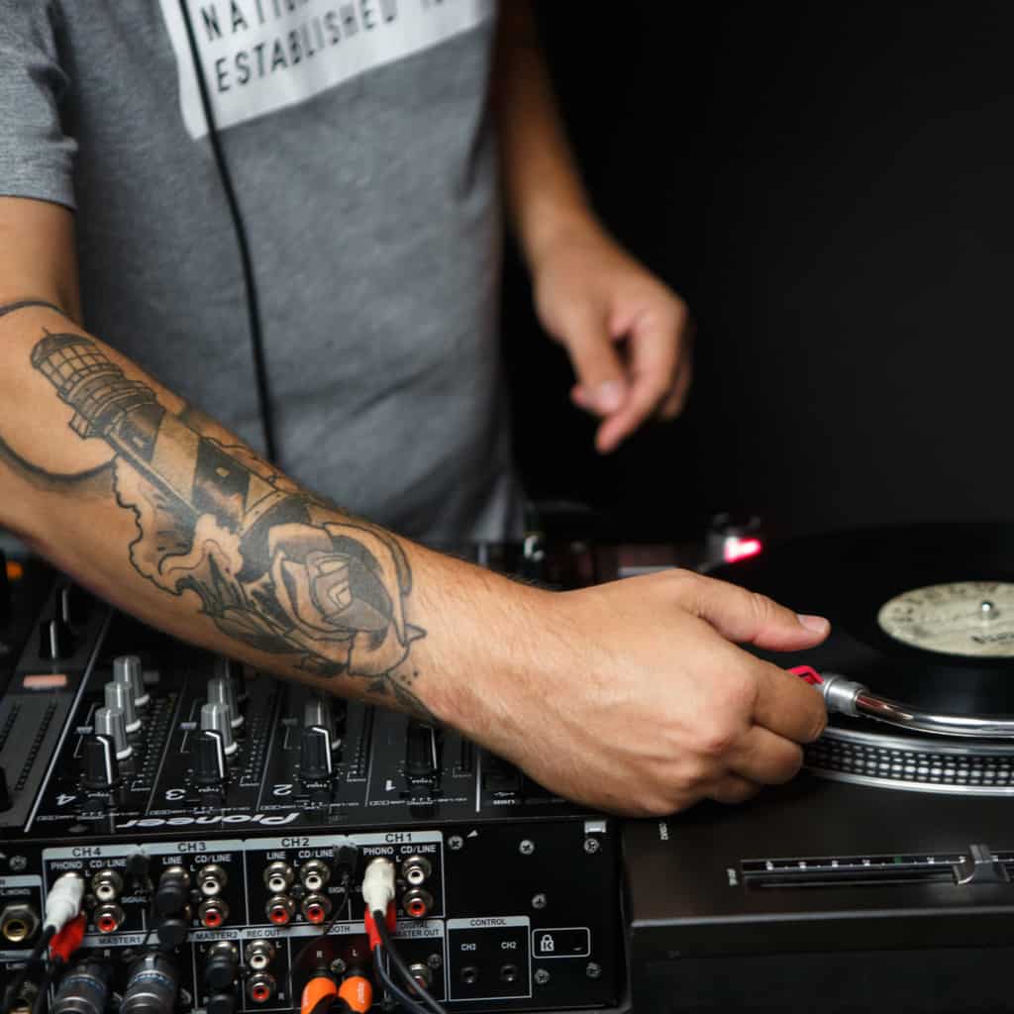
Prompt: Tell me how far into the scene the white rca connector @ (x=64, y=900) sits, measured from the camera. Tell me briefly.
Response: Roughly 89.0 cm.

